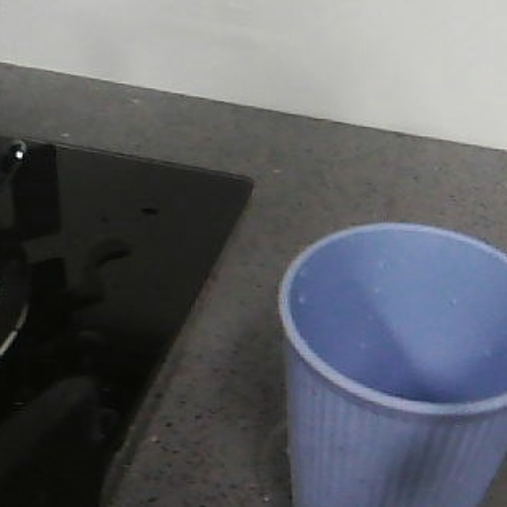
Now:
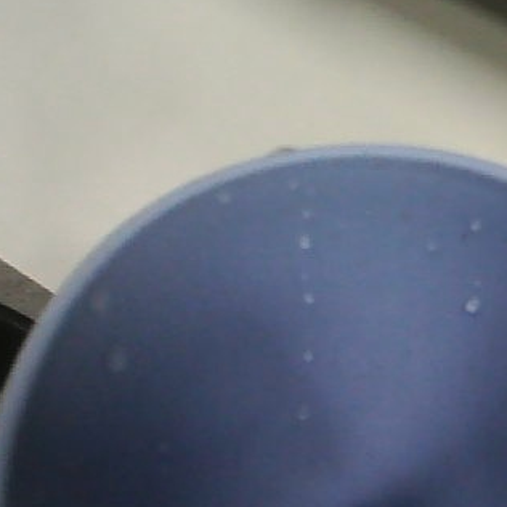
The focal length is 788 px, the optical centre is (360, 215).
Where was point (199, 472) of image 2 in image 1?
on the gripper
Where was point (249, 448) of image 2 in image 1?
on the gripper
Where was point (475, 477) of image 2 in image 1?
on the gripper
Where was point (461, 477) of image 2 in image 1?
on the gripper
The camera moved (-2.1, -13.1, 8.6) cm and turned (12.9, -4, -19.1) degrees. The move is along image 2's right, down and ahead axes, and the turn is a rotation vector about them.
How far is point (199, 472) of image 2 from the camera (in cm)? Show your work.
Same point in image 1: it moves with the camera, so can't triangulate
Estimated depth ≈ 10.7 cm
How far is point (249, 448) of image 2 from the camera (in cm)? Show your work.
Same point in image 1: it moves with the camera, so can't triangulate
Estimated depth ≈ 8.9 cm
